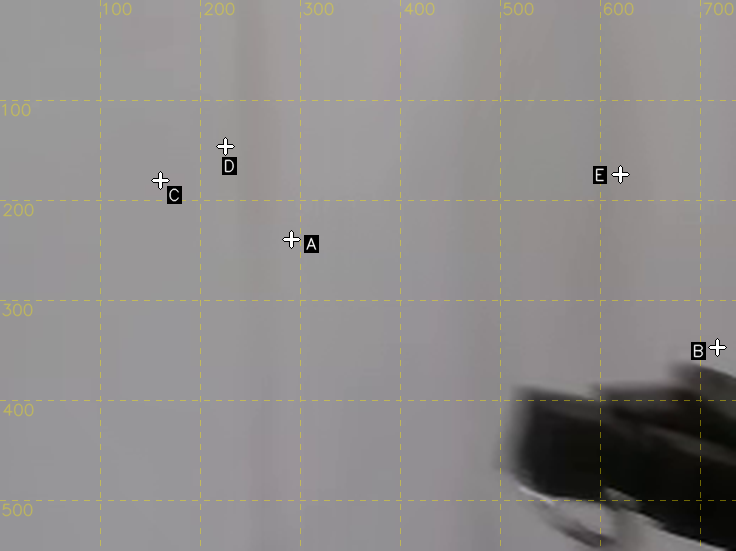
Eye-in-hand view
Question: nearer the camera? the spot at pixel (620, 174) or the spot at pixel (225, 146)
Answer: the spot at pixel (225, 146)

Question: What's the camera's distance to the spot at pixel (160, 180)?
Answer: about 0.630 m

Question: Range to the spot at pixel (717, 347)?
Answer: about 1.054 m

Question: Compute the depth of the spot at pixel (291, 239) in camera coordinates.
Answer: about 0.694 m

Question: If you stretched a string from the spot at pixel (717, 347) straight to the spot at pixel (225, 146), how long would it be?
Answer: about 0.484 m

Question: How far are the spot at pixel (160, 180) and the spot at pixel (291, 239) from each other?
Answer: about 0.080 m

